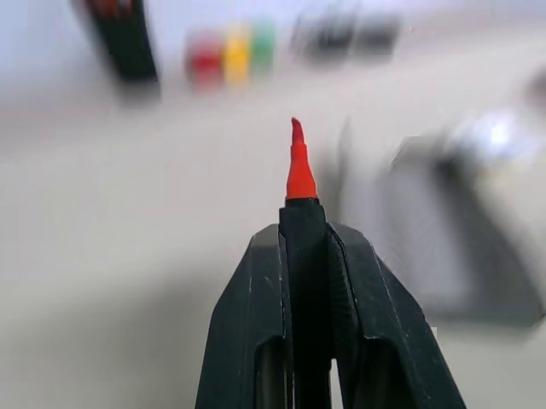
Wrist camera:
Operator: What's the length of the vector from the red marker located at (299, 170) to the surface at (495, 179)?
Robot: 27.6 centimetres
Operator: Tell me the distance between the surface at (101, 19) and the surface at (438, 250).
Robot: 44.6 centimetres
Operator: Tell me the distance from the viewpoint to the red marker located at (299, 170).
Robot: 10.3 centimetres
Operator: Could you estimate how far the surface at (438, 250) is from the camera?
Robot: 24.8 centimetres
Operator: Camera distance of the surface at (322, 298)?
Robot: 8.0 centimetres
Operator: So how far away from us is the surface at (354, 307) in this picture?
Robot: 6.3 centimetres
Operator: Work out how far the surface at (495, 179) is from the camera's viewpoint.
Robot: 30.0 centimetres
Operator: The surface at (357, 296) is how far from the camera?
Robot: 6.3 centimetres
